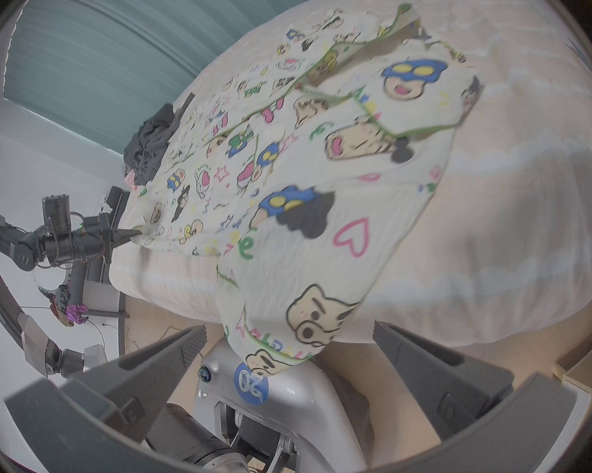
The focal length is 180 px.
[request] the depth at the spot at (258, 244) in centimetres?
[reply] 11.8
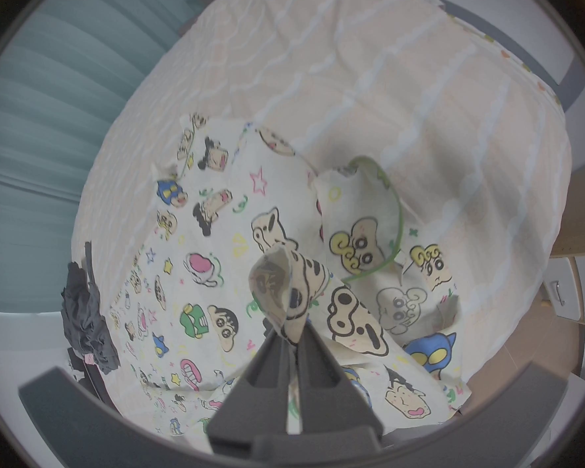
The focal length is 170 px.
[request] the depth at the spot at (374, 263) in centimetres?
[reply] 12.7
